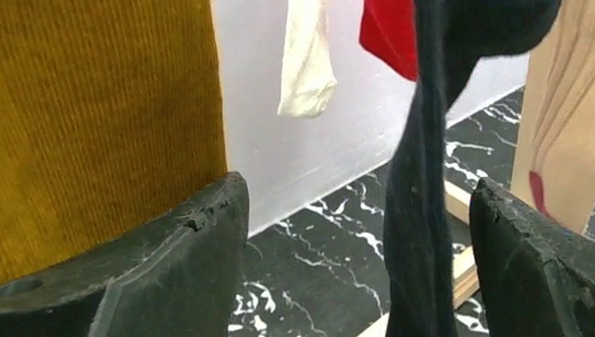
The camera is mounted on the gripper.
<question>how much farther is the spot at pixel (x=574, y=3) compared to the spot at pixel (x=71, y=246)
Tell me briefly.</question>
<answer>12.4 centimetres, approximately.</answer>
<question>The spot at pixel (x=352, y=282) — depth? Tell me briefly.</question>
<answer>Around 46.7 centimetres.</answer>
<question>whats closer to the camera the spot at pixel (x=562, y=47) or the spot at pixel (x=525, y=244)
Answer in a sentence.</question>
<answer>I'd say the spot at pixel (x=525, y=244).</answer>
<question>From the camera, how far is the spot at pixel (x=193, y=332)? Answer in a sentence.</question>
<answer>The camera is 10.7 centimetres from the spot at pixel (x=193, y=332).</answer>
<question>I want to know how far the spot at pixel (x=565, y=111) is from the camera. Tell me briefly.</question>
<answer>29.5 centimetres from the camera.</answer>
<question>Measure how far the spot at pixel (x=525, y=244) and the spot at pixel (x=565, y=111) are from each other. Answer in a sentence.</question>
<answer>I'd say 23.5 centimetres.</answer>
